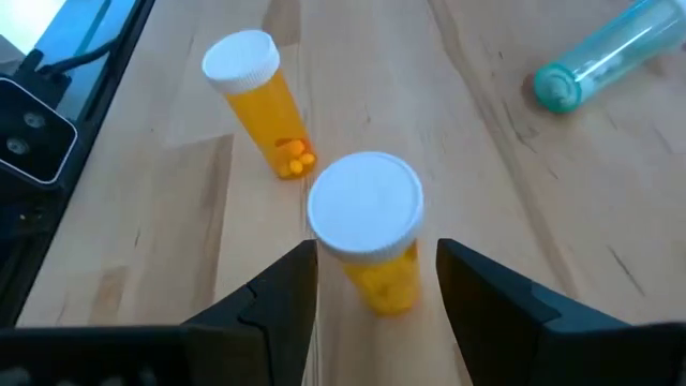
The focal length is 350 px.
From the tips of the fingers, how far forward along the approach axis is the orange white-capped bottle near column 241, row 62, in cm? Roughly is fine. Roughly 3 centimeters ahead of the tips.
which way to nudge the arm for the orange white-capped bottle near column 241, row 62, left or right That's left.
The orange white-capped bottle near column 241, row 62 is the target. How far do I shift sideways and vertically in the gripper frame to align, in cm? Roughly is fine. The gripper should go 5 centimeters to the left and 6 centimeters up.
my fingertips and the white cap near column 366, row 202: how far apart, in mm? 38 millimeters away.
